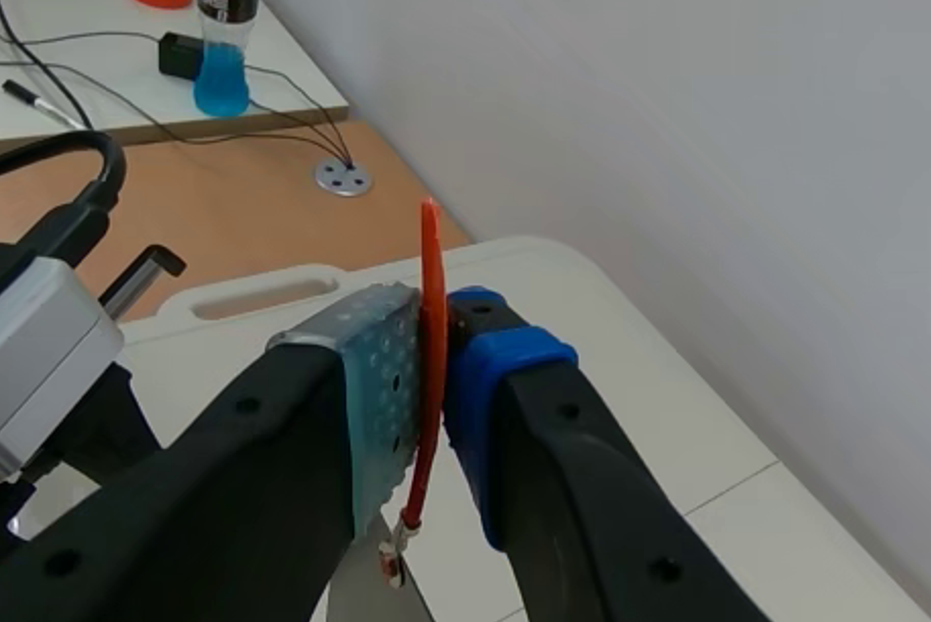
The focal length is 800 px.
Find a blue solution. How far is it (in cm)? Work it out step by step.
Location: (218, 88)
Endpoints: (222, 43), (222, 115)
Apparent span = 115 - 43 = 72 px
Physical span ≈ 9.0 cm
Distance = focal length * physical span / apparent span = 800 * 9.0 / 72 = 100.0 cm
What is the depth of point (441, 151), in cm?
102.6
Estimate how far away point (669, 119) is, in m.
0.729
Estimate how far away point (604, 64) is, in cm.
77.3
